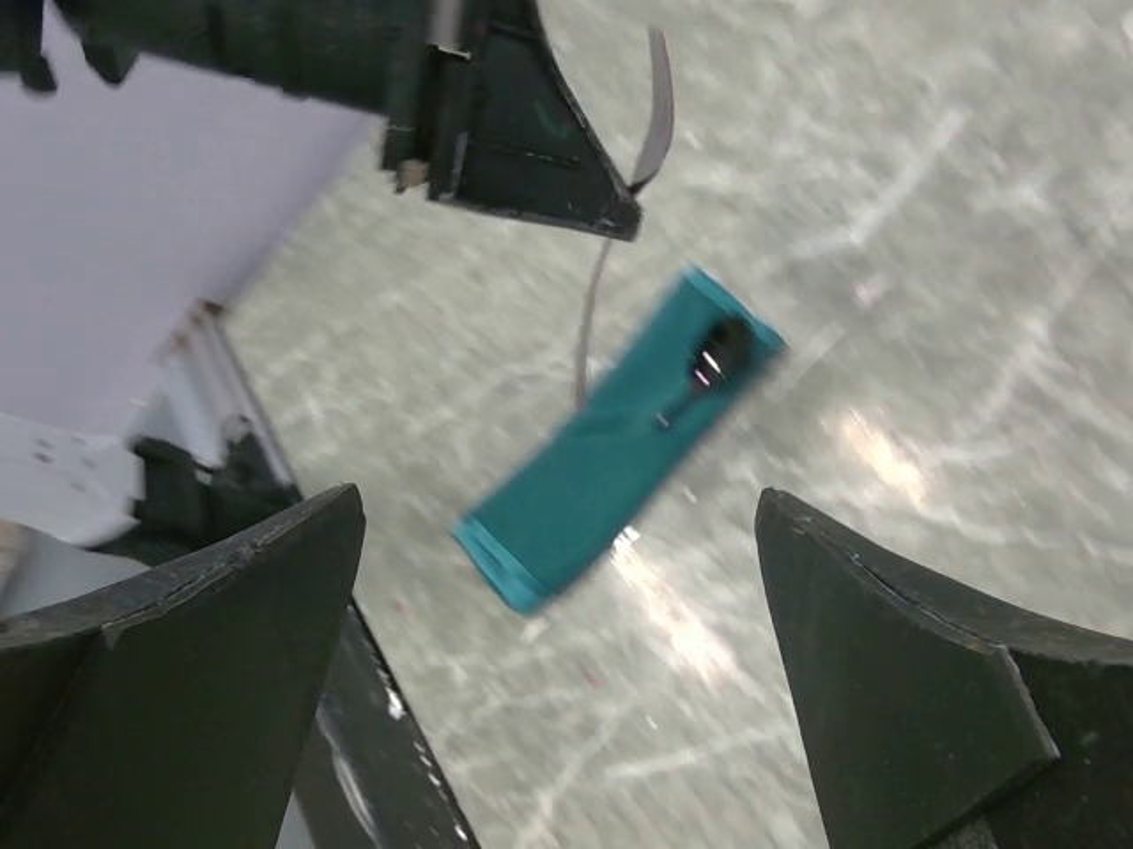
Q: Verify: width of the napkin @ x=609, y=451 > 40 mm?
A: Yes
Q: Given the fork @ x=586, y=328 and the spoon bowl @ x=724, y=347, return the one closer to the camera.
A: The spoon bowl
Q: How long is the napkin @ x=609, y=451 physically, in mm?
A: 240 mm
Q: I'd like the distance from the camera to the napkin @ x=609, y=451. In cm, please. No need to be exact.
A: 45 cm
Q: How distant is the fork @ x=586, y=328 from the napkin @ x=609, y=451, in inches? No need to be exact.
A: 4 in
